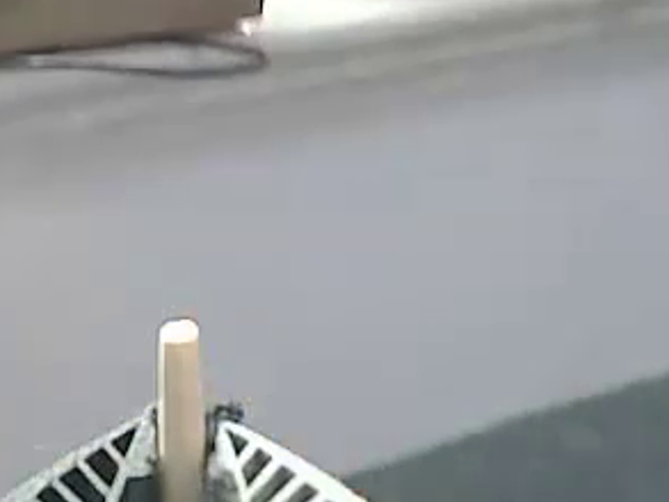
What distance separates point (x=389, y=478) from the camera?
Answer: Somewhere near 59.6cm.
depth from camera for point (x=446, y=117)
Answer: Maybe 50.8cm.
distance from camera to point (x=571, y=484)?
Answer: Somewhere near 59.9cm.
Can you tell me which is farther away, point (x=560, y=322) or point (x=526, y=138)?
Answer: Point (x=560, y=322) sits farther back.
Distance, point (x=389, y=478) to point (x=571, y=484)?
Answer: 10.1cm
